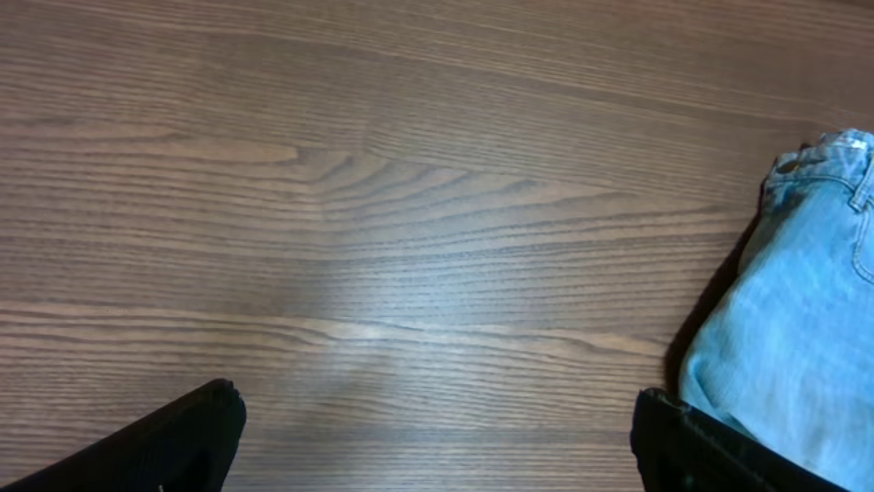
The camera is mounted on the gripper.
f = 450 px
The gap from the gripper tips to the denim is around 37.0 cm.
